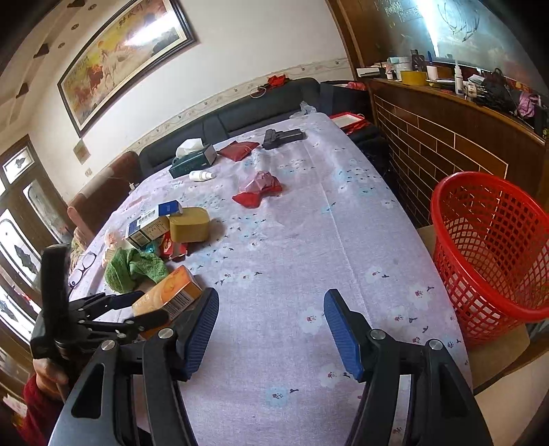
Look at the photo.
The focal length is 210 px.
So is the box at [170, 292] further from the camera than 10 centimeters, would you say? Yes.
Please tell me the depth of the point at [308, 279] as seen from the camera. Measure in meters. 0.209 meters.
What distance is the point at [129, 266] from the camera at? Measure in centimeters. Close to 27.2 centimeters.
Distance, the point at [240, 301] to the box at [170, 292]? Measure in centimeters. About 8.8 centimeters.
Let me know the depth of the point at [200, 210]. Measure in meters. It's about 0.334 meters away.
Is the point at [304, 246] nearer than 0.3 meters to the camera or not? Yes.
